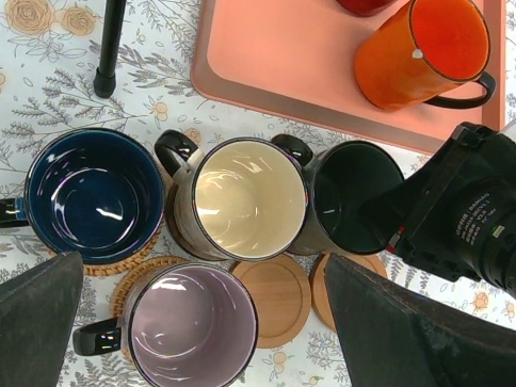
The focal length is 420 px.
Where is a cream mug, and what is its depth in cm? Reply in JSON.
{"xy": [241, 199], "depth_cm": 38.0}
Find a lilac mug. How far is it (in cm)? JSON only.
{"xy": [187, 326], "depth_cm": 35.5}
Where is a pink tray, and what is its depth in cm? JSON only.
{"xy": [276, 44], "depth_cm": 40.8}
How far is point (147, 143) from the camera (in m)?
0.376
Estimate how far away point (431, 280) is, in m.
0.452
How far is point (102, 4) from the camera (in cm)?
37.7
